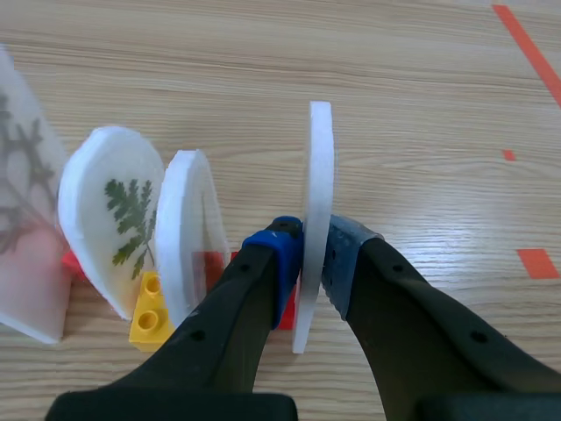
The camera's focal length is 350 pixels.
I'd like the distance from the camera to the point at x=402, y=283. 97 millimetres
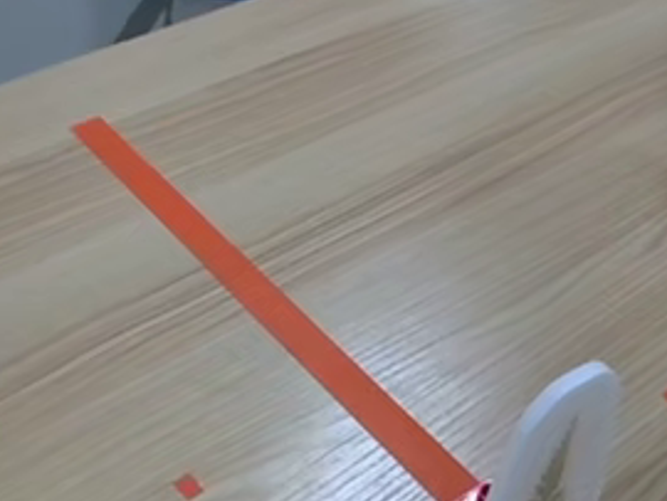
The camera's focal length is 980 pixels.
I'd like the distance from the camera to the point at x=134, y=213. 487 millimetres
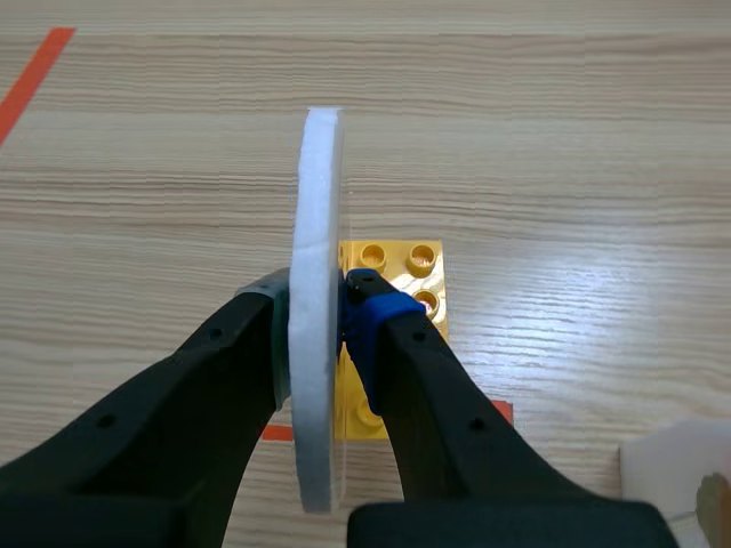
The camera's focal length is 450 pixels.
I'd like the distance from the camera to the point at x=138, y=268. 236 millimetres
